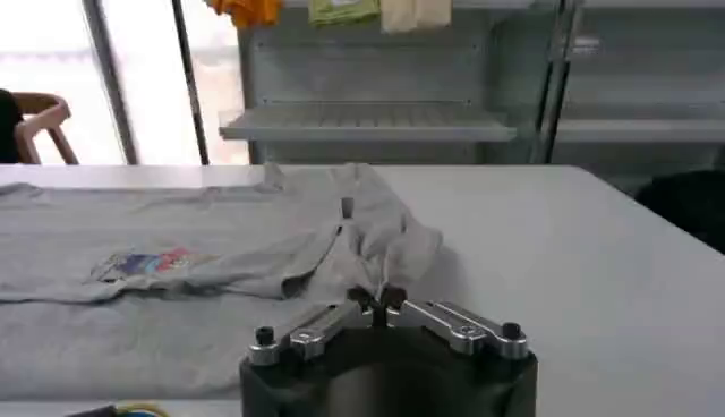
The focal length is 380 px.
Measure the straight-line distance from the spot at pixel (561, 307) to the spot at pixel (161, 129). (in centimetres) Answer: It's about 191.3 centimetres.
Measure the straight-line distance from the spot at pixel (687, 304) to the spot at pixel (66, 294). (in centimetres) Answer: It's about 51.3 centimetres.
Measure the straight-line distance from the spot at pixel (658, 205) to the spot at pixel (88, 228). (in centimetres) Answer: It's about 159.3 centimetres.
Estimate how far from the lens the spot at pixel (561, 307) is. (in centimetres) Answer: That's 30.4 centimetres.
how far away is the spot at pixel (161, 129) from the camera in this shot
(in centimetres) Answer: Approximately 176.8 centimetres.
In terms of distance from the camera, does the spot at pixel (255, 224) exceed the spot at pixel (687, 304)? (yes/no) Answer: Yes.
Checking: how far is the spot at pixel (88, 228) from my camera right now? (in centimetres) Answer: It's 42.4 centimetres away.
